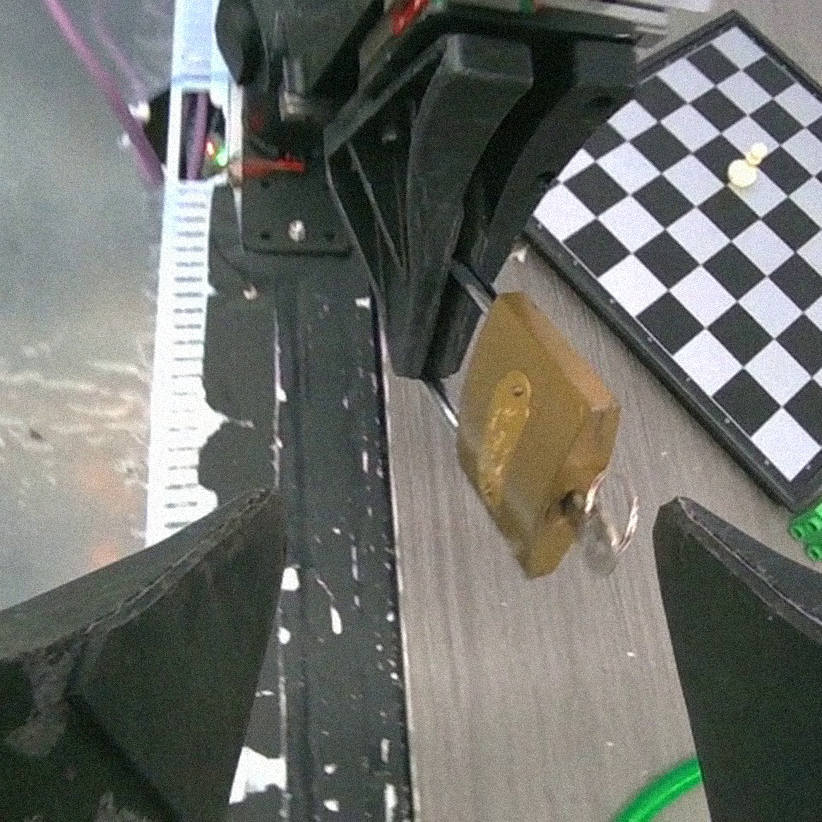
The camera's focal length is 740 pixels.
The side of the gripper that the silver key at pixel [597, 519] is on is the right.
